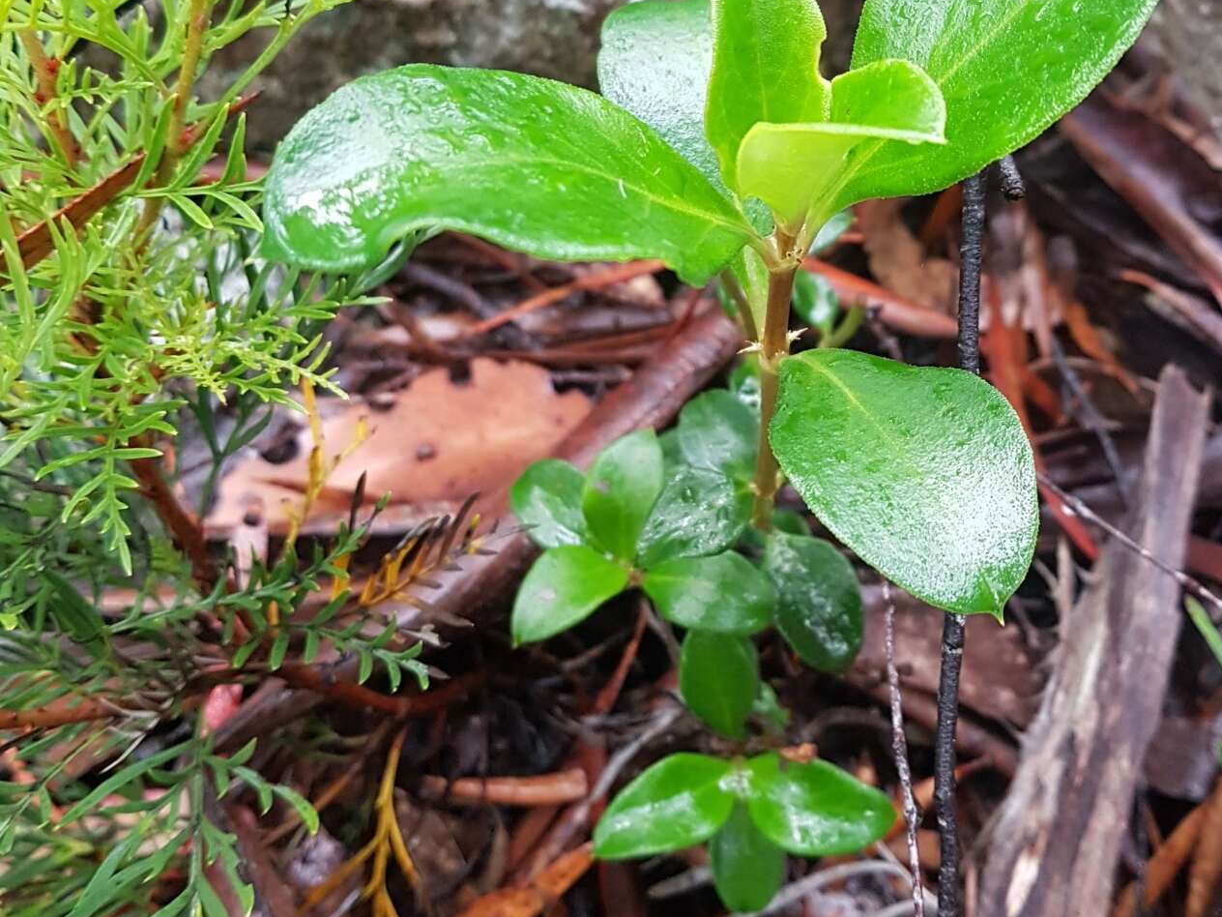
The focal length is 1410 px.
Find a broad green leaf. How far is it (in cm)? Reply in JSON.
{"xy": [489, 174], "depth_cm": 16.1}
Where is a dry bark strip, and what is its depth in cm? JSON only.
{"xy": [513, 545], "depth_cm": 25.3}
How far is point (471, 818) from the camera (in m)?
0.26
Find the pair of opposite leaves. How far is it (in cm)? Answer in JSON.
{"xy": [795, 162], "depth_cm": 17.0}
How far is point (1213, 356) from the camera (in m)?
0.33
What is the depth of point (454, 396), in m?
0.29
